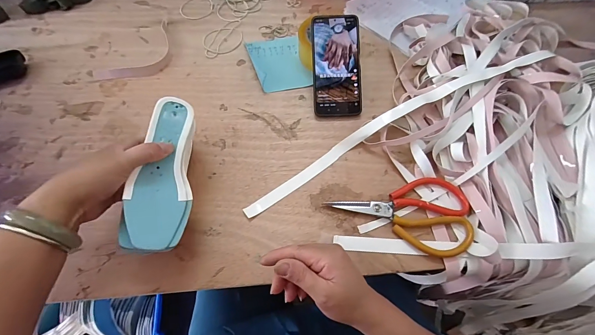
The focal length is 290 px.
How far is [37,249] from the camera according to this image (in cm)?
27.0

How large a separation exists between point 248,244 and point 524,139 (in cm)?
41.4

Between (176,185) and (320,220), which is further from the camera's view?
(320,220)

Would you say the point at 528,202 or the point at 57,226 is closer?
the point at 57,226

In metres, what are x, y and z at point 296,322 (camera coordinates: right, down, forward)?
(-0.002, 0.246, 0.464)

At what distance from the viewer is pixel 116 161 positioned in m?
0.313

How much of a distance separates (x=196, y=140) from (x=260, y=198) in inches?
5.81

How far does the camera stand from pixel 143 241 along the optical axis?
317 millimetres

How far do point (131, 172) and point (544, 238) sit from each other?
0.502 metres

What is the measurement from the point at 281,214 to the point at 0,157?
45.4 cm

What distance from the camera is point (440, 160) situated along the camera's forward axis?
1.416 ft

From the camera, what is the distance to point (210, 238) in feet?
1.288

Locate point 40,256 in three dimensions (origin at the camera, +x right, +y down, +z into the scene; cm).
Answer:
(-23.4, 8.1, 27.1)

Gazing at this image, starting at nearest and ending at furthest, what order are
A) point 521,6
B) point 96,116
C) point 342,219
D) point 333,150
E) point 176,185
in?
point 176,185 < point 342,219 < point 333,150 < point 96,116 < point 521,6

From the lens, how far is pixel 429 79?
18.78 inches

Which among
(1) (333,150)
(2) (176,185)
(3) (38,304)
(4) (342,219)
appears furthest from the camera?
(1) (333,150)

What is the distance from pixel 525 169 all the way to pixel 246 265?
40.9 cm

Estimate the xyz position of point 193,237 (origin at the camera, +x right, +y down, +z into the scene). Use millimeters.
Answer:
(-139, 93, 392)

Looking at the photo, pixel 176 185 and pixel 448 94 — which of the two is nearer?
pixel 176 185

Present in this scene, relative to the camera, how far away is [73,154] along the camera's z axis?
46.3 cm

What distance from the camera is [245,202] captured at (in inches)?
16.29

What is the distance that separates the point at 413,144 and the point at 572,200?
0.210m

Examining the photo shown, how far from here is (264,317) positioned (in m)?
0.470
